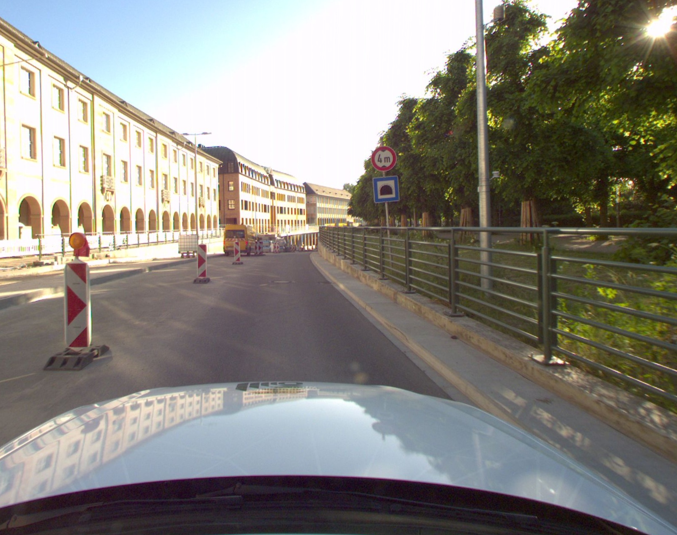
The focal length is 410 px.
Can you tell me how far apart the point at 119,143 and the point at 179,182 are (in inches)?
645

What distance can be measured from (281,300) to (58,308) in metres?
4.64

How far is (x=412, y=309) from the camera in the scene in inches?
297

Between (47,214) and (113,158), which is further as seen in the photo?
(113,158)

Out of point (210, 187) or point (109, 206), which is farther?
point (210, 187)

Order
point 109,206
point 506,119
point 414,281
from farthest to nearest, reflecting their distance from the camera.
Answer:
point 109,206 → point 506,119 → point 414,281

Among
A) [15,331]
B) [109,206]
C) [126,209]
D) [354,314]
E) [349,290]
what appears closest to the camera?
[15,331]

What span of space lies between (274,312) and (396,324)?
94.6 inches

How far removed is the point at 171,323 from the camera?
6595 mm

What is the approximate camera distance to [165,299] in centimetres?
887

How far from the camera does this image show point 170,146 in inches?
1866

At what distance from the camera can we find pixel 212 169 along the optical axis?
6595 centimetres

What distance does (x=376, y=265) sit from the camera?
1264cm

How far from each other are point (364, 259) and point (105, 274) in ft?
27.5

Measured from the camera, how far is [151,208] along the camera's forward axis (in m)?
42.6

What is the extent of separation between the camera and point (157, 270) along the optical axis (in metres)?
16.1

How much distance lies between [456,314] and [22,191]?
86.8 feet

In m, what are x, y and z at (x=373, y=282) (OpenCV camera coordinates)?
(0.75, 0.33, 10.52)

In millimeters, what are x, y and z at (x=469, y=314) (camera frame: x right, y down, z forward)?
(1781, 636, 6412)

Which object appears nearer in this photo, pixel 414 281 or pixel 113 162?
pixel 414 281

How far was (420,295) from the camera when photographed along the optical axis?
7.80m

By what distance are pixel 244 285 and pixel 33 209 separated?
835 inches

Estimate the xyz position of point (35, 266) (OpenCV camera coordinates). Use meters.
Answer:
(-13.70, 0.05, 16.50)
